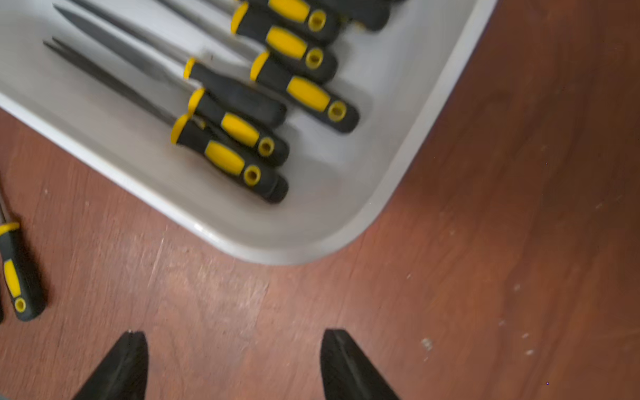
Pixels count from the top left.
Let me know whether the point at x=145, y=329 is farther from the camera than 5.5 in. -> Yes
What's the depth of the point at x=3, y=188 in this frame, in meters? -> ~0.201 m
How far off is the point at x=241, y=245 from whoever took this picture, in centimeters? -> ~14.1 cm
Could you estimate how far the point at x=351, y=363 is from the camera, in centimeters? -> ~8.6 cm
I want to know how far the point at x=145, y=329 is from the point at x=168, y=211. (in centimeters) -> ~11.4 cm
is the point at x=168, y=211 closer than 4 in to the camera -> No
